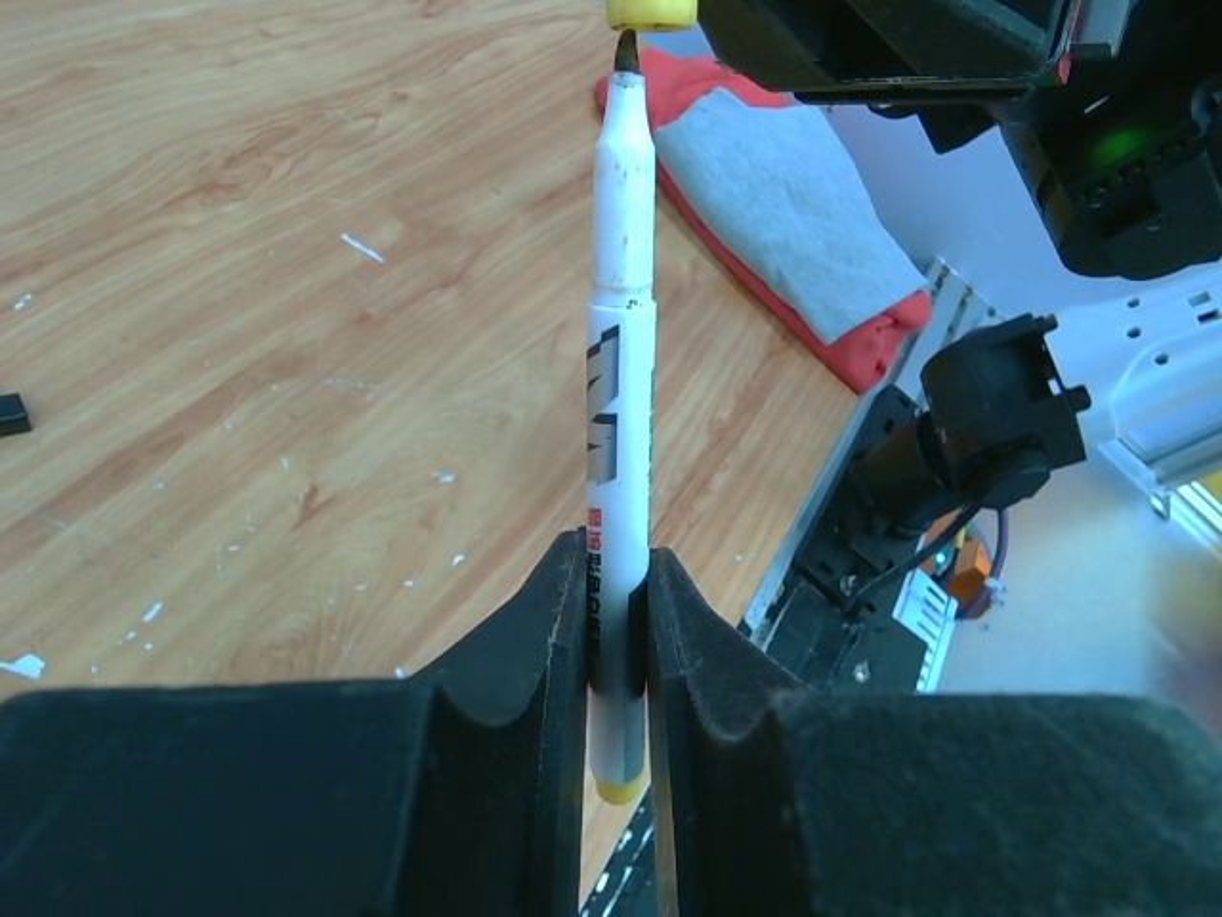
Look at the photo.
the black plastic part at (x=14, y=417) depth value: 289 millimetres.
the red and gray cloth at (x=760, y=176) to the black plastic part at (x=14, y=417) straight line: 466 millimetres.
